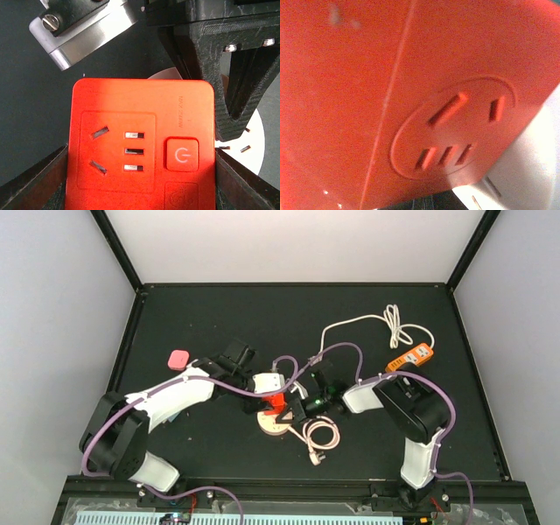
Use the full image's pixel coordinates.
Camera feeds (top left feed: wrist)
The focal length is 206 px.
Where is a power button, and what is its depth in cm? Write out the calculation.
Pixel: (182, 154)
Endpoints: (166, 154), (198, 155)
Size in pixels = √((198 − 166)² + (155 − 154)²) = 32 px
Actual size ≈ 1.2 cm
Distance from the camera = focal length × actual size / size in pixels = 206 × 1.2 / 32 = 7.7 cm
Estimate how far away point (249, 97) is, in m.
0.117
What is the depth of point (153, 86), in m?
0.085
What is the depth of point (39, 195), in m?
0.070
